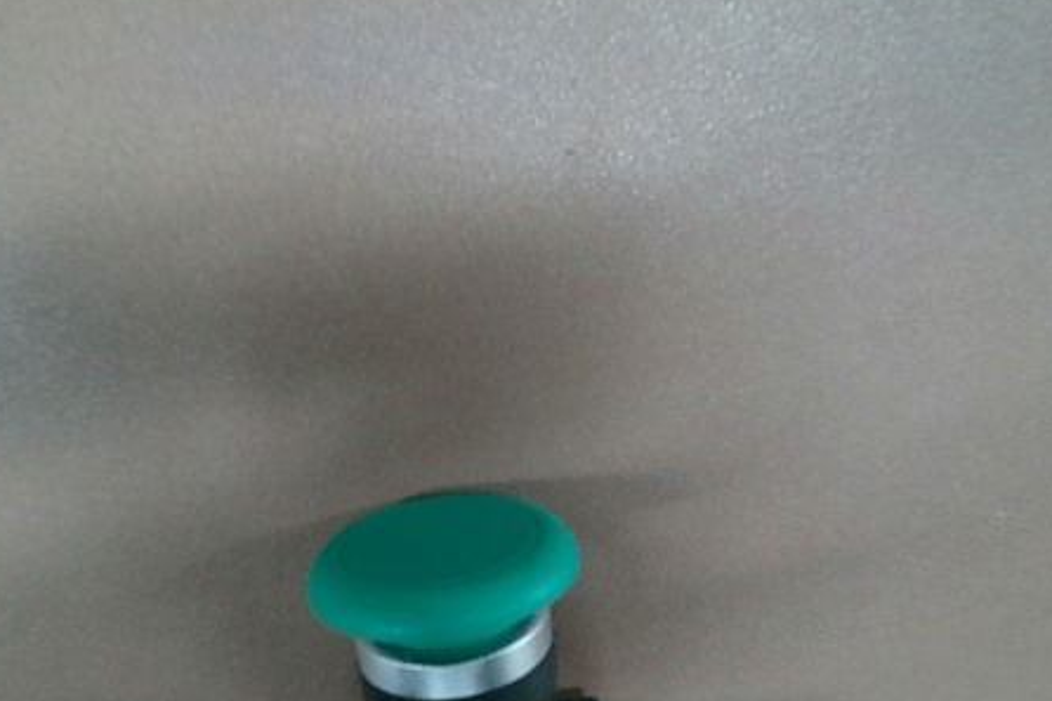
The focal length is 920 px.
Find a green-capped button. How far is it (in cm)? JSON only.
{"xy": [432, 577], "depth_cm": 12.5}
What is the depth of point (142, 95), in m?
0.127
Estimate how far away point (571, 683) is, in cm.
15.6
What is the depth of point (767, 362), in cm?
14.1
